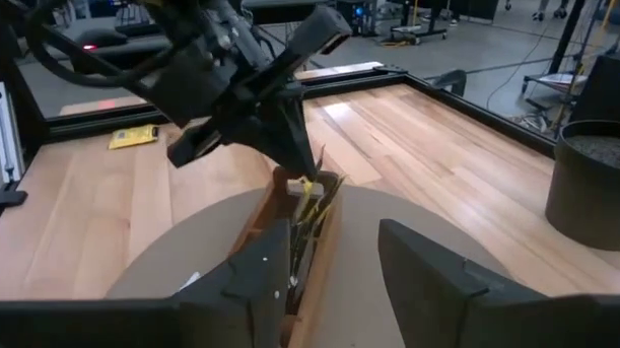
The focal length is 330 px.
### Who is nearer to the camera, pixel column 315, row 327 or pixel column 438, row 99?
pixel column 315, row 327

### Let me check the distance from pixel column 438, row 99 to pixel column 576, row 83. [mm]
2778 mm

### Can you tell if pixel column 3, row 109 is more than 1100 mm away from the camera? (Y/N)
N

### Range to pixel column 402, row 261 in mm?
86 mm

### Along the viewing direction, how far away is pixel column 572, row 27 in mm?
2856 mm

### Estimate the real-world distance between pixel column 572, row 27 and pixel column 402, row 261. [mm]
3793 mm

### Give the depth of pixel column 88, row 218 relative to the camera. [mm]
386 mm

